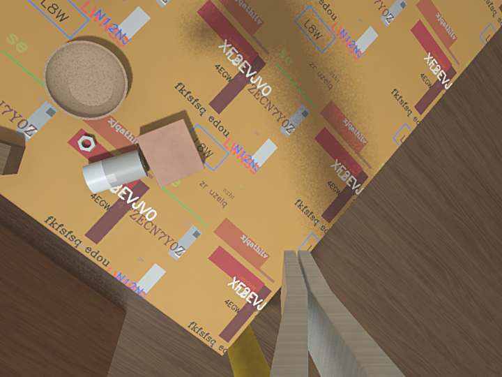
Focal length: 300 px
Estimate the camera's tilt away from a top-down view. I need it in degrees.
15

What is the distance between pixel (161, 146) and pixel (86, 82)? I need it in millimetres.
111

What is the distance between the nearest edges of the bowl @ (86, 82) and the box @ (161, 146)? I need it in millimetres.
34

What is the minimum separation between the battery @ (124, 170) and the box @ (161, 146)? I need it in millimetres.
4

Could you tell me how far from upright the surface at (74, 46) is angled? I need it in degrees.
26

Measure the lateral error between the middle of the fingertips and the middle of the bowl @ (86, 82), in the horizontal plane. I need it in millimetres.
181

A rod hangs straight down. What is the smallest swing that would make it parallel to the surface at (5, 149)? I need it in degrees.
89

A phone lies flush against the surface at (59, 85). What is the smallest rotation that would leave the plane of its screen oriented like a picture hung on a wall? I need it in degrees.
47

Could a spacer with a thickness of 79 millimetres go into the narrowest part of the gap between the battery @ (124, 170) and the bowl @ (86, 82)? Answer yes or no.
no

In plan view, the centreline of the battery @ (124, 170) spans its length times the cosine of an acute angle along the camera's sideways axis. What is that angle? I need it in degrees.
18

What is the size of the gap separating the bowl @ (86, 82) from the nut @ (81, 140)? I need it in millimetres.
22

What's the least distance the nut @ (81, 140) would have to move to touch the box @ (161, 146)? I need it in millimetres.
47

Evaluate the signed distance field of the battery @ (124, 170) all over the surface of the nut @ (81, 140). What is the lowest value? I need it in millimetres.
15

